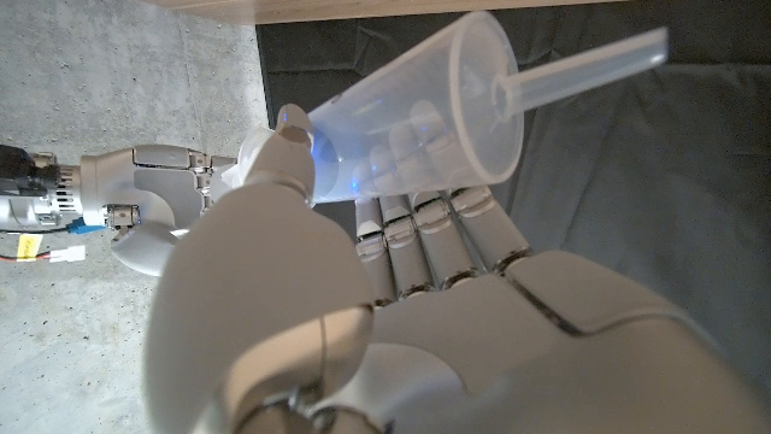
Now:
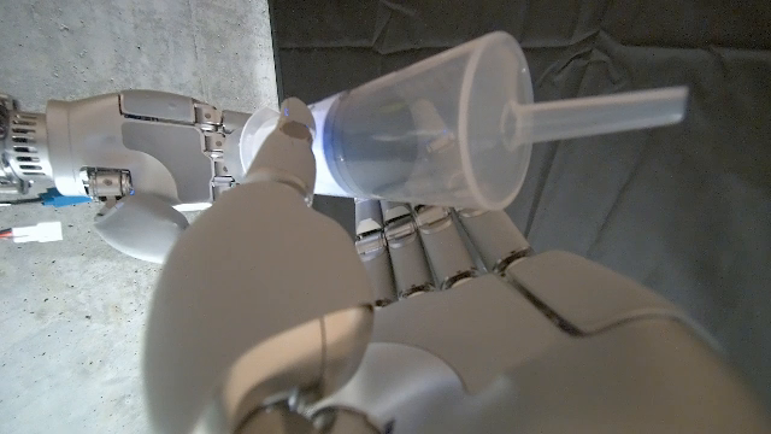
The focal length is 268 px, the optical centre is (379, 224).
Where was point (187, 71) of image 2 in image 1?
[180, 98]
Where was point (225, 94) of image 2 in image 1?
[217, 117]
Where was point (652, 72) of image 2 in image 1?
[599, 86]
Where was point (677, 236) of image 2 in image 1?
[635, 232]
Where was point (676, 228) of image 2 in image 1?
[634, 224]
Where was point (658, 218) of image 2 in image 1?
[617, 216]
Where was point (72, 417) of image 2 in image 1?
out of view
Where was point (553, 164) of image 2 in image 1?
[522, 171]
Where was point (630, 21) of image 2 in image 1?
[577, 42]
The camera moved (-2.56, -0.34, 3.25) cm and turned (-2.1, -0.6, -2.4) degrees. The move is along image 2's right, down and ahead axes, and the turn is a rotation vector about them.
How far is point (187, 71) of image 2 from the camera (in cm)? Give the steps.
Same point in image 1: (180, 98)
Lens distortion: small, but non-square pixels can throw off triangulation
Estimated depth ≈ 68.8 cm
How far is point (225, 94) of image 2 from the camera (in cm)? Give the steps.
Same point in image 1: (217, 117)
Lens distortion: small, but non-square pixels can throw off triangulation
Estimated depth ≈ 77.7 cm
